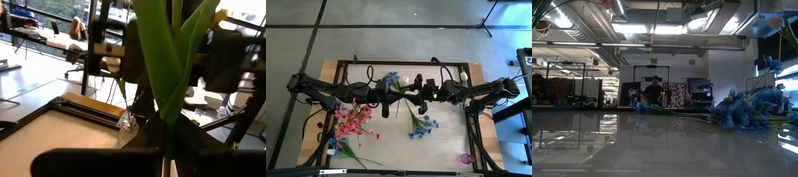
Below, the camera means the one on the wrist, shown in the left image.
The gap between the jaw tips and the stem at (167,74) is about 4 centimeters.
